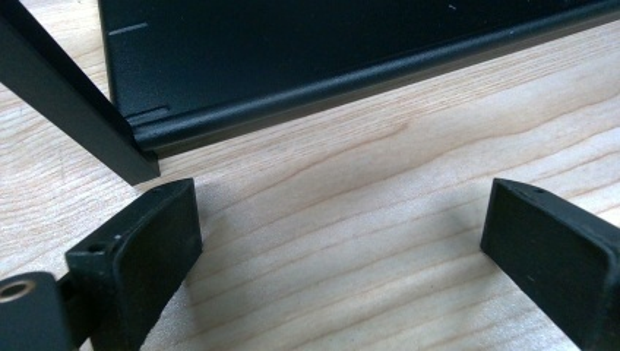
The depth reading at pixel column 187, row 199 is 8.5 centimeters.
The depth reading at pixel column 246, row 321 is 11.0 centimeters.
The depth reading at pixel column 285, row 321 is 11.0 centimeters.
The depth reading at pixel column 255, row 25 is 15.2 centimeters.
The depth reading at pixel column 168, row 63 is 14.3 centimeters.
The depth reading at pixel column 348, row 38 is 14.7 centimeters.
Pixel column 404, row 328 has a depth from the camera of 10.8 centimeters.
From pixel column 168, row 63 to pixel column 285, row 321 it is 12.0 centimeters.
